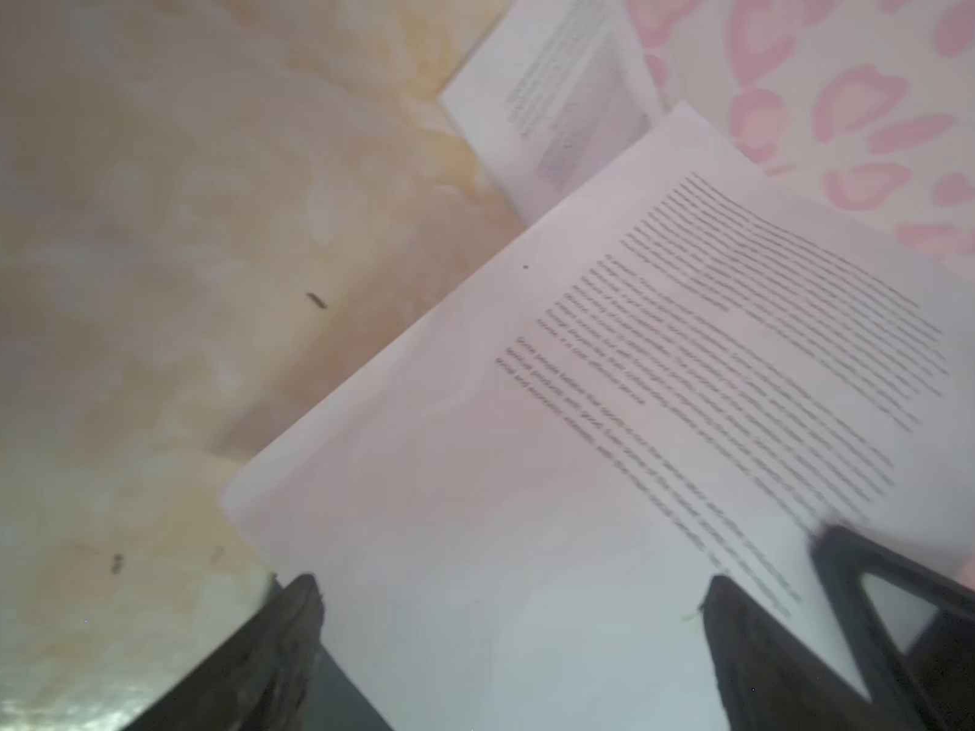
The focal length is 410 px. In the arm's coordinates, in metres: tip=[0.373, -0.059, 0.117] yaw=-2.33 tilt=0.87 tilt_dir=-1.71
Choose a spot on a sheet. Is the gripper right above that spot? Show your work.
Sheet: pixel (704, 376)
Where the gripper would land: (321, 492)
Error right in the image ≈ 0.115 m
Error up in the image ≈ 0.046 m
Image right, in the arm's axes = (cos(yaw), sin(yaw)) = (cos(-2.33), sin(-2.33)) = (-0.688, -0.725)
Image up, in the arm's axes = (-sin(yaw), cos(yaw)) = (0.725, -0.688)
Move = error right × image right + error up × image up = 0.115 × (-0.688, -0.725) + 0.046 × (0.725, -0.688) = (-0.046, -0.115) m
New position = tip + move = (0.373, -0.059) + (-0.046, -0.115) = (0.327, -0.174) m
Length of the move = √((-0.046)² + (-0.115)²) = 0.124 m
Lined up (within 0.02 m)? 0.124 ≥ 0.02, so no
